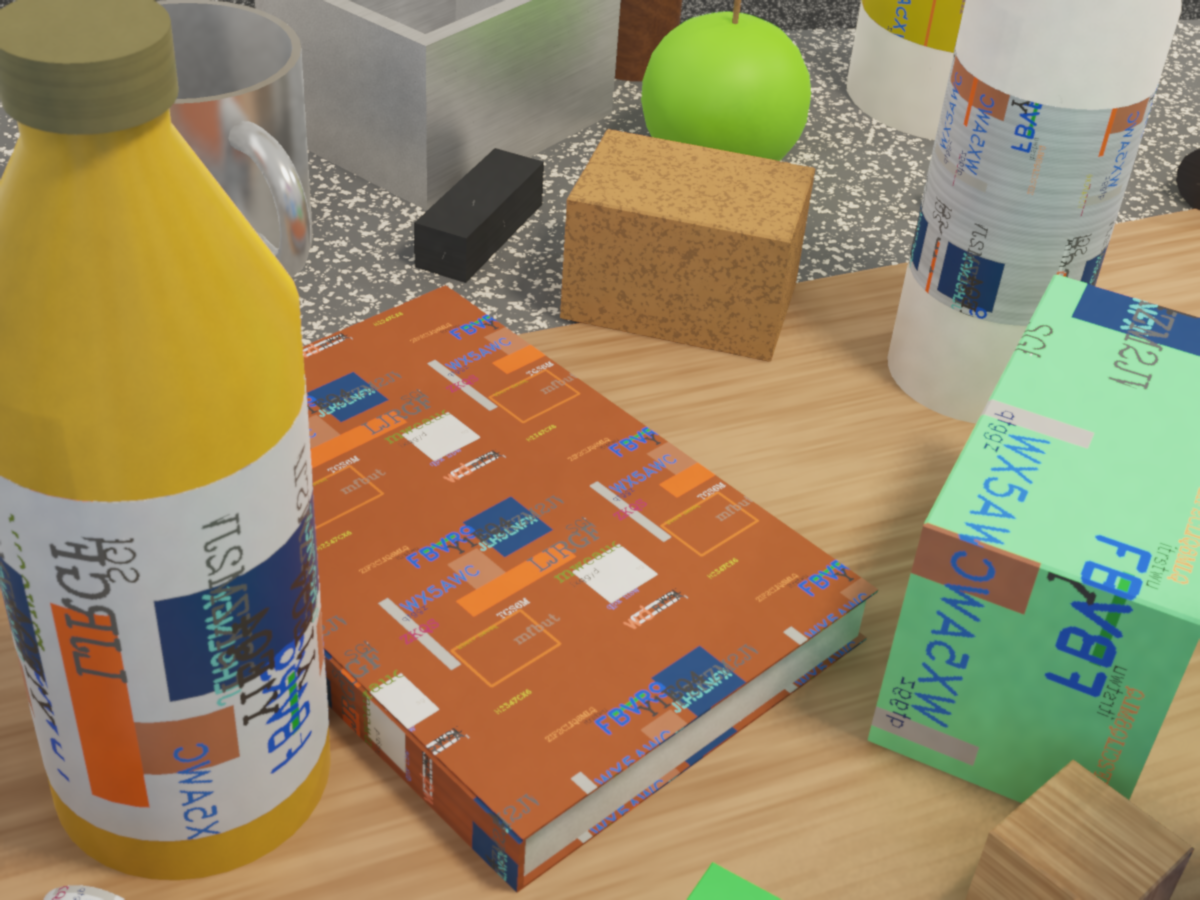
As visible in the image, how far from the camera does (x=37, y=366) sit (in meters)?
0.281

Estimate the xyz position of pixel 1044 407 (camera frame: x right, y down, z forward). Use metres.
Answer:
(0.113, -0.011, 0.403)

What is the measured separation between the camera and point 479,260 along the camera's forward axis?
0.576m

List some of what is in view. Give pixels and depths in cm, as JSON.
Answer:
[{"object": "bottle", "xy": [150, 464], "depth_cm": 29.1}, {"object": "book", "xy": [539, 584], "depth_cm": 42.4}]

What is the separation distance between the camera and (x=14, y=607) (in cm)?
32.7

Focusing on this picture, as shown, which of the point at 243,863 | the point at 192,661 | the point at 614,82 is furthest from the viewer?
the point at 614,82

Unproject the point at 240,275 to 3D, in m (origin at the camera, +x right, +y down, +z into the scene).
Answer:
(-0.067, -0.032, 0.294)

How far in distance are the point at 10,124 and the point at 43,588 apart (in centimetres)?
38.4

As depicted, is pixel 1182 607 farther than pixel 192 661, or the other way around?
pixel 1182 607

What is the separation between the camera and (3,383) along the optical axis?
28.4cm

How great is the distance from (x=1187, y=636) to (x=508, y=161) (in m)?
0.337

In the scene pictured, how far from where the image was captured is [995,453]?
0.388 metres

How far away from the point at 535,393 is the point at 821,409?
10.0cm

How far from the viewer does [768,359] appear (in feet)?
1.778

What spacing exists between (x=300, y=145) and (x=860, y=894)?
31.9 centimetres

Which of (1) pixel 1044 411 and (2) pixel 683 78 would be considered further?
(2) pixel 683 78

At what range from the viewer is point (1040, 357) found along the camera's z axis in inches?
16.56

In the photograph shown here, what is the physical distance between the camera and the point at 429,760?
379 millimetres
